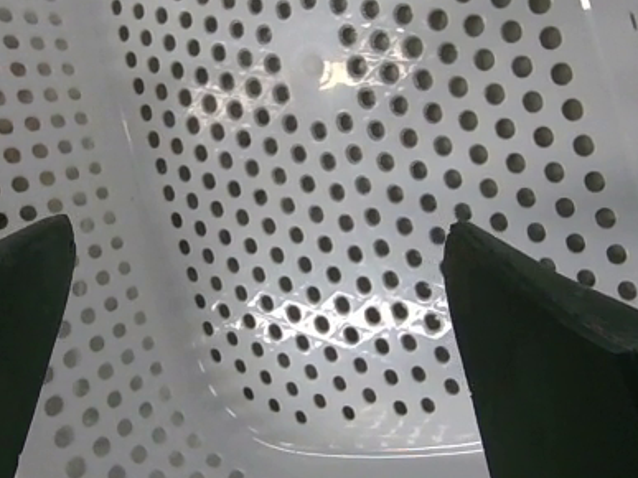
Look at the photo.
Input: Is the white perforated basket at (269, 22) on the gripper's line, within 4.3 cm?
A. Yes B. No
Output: A. Yes
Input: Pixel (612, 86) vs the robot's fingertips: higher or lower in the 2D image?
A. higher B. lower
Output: A. higher
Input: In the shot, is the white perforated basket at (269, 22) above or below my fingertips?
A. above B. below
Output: A. above
